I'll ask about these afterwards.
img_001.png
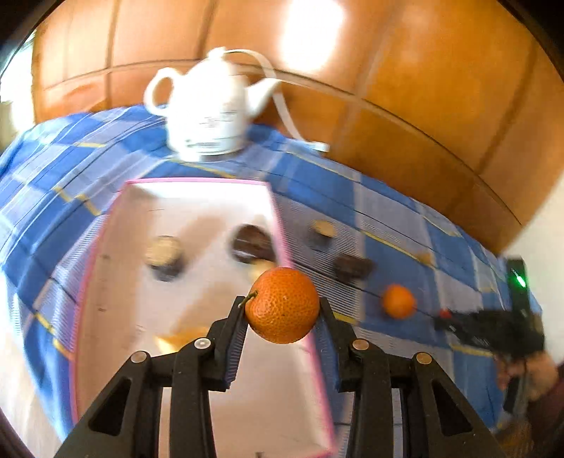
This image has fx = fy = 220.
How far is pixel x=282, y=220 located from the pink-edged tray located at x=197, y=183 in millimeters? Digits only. 121
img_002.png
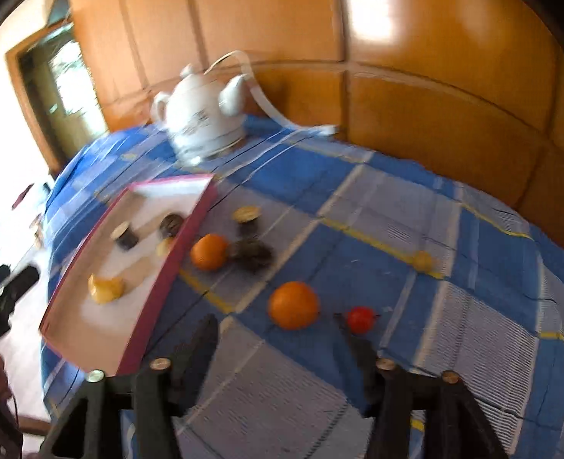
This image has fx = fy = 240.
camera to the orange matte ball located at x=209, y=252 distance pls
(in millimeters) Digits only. 229
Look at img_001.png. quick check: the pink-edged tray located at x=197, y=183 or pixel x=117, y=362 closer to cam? pixel x=117, y=362
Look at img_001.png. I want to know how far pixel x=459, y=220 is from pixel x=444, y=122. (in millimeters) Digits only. 310
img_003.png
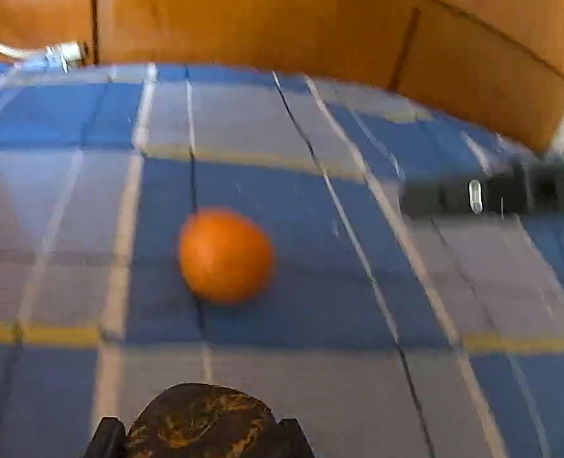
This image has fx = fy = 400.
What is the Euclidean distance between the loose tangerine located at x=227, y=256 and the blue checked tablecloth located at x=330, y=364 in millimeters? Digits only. 65
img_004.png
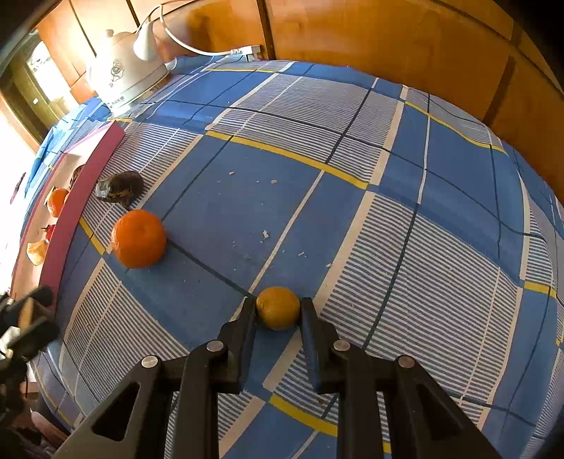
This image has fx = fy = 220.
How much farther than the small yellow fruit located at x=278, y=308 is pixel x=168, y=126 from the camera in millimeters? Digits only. 105
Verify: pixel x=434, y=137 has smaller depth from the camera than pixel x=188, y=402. no
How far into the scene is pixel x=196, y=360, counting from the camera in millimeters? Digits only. 67
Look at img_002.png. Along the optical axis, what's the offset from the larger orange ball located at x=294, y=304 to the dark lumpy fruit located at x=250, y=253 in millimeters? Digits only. 39
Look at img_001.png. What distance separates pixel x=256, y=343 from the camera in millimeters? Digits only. 172
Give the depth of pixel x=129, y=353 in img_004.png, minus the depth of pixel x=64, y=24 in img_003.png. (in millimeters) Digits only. -263
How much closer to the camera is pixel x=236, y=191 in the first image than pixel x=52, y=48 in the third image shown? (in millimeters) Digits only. 121
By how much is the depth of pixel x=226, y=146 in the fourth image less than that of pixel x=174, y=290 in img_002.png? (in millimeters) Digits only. 51
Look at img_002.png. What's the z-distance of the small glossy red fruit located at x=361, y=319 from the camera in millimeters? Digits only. 180
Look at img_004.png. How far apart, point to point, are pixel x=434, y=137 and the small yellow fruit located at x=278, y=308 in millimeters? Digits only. 226
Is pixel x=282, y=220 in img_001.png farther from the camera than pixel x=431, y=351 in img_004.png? yes
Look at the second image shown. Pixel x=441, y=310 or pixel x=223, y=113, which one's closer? pixel x=441, y=310
